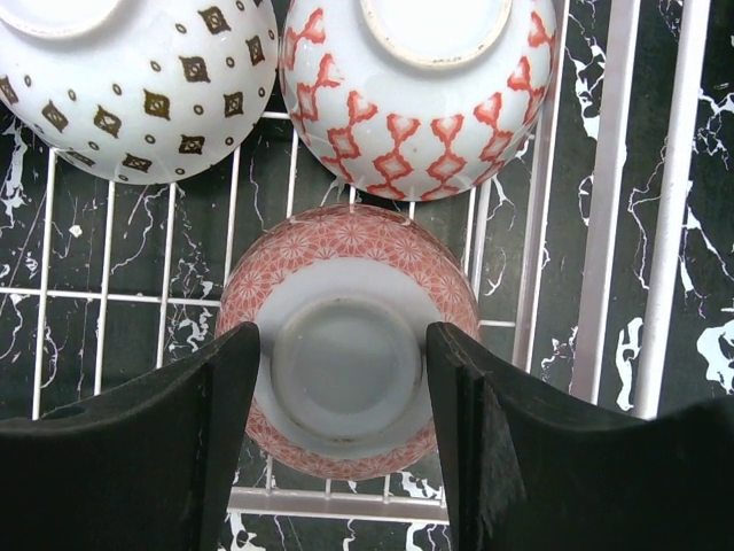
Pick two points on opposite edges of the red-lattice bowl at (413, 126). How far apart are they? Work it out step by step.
Physical size ≈ 10.1 cm
Edge pixels: (284, 101), (543, 101)
Size in pixels = 543 − 284 = 259 px
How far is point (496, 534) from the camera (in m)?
0.08
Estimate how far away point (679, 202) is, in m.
0.10
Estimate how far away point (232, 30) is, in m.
0.16
